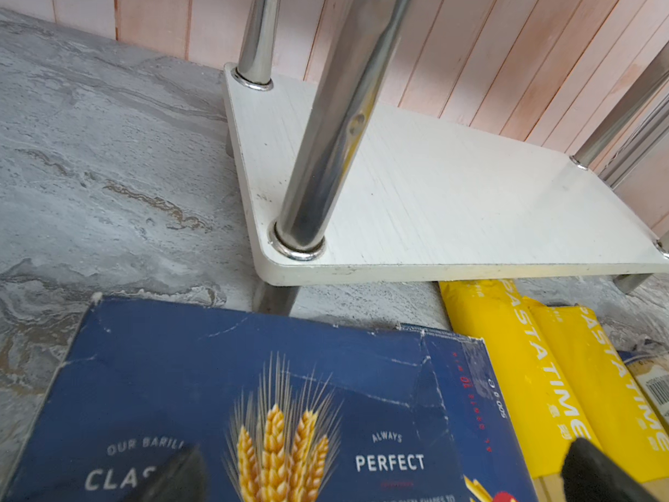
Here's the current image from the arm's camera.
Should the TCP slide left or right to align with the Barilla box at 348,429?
Aligning the TCP with the Barilla box at 348,429 requires a shift to the left.
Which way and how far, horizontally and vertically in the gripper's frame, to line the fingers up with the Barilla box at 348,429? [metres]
Aligning the claw with the Barilla box at 348,429 in the gripper's own frame takes 0.014 metres to the left and 0.028 metres down.
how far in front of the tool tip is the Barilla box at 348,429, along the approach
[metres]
The axial distance from the jaws to the Barilla box at 348,429 is 0.029 metres.
